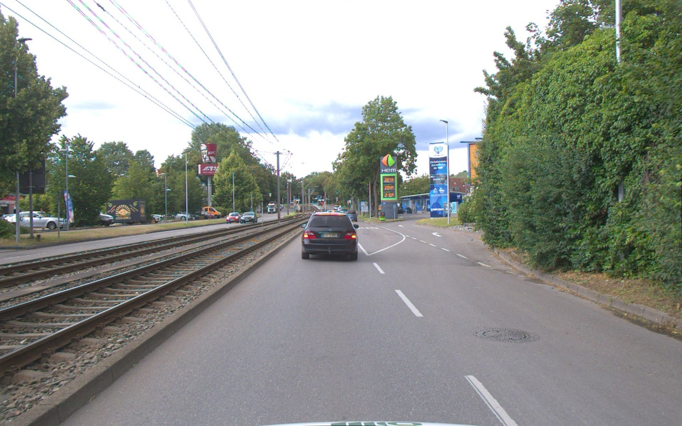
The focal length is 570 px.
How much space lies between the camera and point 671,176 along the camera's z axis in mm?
7433

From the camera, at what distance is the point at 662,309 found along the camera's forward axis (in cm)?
819

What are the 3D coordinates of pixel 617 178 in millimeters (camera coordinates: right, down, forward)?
(5210, -569, 11042)

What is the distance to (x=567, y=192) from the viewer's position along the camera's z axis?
1201 centimetres

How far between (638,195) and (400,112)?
216 feet

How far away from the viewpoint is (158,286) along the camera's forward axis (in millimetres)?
11444

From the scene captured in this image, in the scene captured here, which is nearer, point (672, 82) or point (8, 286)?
point (672, 82)

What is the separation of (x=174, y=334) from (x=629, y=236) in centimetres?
810

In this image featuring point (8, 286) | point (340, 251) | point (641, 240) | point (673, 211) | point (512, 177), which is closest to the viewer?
point (673, 211)

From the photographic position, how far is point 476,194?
871 inches

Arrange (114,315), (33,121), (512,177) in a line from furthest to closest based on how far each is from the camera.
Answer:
1. (33,121)
2. (512,177)
3. (114,315)

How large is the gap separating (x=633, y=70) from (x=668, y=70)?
1.65ft

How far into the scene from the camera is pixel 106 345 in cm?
610

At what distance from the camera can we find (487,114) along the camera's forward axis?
2243cm

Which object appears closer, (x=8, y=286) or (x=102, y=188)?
(x=8, y=286)

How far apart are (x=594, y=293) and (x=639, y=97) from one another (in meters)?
3.35

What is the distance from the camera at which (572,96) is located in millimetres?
12004

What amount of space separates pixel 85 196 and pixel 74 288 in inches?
1747

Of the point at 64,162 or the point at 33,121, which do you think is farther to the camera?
the point at 64,162

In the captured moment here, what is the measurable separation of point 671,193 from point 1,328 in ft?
29.9

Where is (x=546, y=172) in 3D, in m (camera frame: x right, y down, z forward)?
(4.56, -0.80, 13.09)

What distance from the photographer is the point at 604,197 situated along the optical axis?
11771 millimetres

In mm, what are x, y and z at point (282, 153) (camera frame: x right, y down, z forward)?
(-6713, -5636, 60361)
